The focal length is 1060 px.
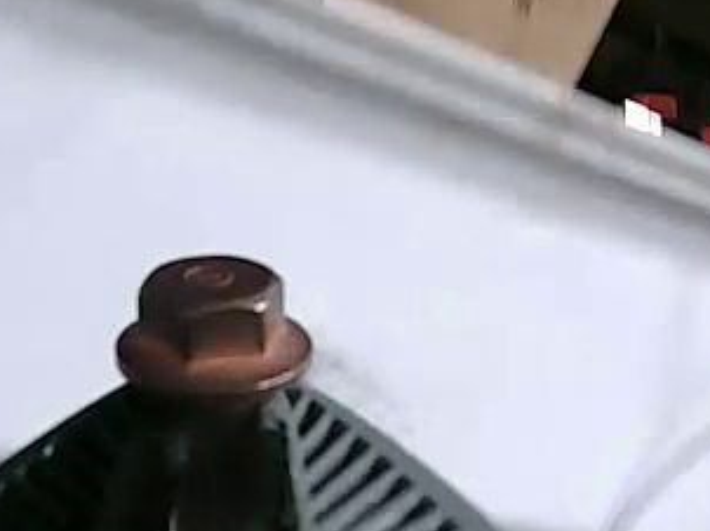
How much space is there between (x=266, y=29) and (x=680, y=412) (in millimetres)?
433

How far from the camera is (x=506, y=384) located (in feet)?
2.210

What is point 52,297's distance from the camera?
1.614ft

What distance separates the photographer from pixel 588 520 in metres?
0.762

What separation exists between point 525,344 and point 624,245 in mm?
86

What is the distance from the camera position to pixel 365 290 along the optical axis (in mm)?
591

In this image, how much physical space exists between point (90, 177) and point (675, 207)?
381 mm

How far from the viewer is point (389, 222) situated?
1.915 ft

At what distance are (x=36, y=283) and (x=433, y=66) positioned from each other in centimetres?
23.1

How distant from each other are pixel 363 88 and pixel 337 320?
0.130 meters

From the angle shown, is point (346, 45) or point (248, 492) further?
point (346, 45)

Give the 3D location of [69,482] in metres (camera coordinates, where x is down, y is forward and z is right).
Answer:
(0.024, 0.112, -0.031)

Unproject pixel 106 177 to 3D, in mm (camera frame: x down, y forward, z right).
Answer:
(-41, 485, -115)

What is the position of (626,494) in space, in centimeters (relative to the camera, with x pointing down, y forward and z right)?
(15.9, 77.3, 18.6)

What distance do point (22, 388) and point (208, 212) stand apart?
0.125m

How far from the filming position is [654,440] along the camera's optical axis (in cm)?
76.6

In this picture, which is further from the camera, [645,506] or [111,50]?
[645,506]

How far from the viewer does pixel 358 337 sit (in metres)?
0.601

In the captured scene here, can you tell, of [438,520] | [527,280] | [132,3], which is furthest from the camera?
[527,280]

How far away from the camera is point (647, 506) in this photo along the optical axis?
79.1 cm

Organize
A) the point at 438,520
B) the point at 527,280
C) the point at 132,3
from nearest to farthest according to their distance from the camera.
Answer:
the point at 438,520, the point at 132,3, the point at 527,280

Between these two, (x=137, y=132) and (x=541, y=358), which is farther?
(x=541, y=358)

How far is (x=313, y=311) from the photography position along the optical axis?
0.577 metres
